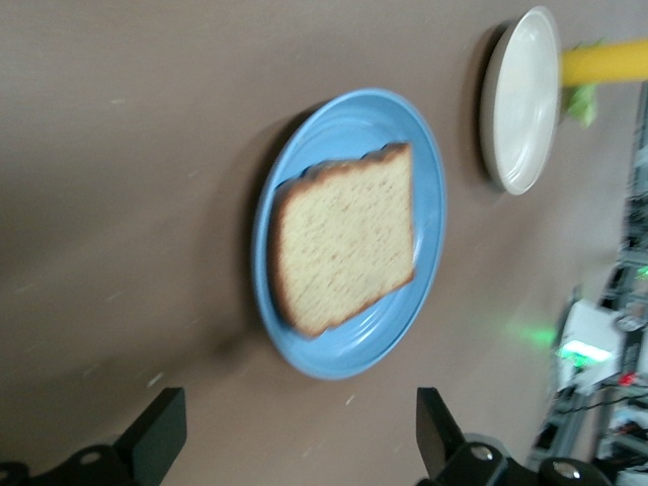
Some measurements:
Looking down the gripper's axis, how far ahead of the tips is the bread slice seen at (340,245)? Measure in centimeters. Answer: Approx. 10.2 centimeters
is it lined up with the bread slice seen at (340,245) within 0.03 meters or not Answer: No
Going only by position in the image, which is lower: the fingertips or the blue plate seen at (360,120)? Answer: The fingertips
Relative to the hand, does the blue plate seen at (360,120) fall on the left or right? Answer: Right
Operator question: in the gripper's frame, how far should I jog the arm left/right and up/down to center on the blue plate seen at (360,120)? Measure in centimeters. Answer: 3.3 centimeters to the right / 14.0 centimeters up
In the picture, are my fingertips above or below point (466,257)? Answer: Below
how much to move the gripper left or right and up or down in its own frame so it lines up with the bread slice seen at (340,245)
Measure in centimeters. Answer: 1.9 centimeters to the right / 5.5 centimeters up
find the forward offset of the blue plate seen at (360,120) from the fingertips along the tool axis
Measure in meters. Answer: Approx. 0.119 meters
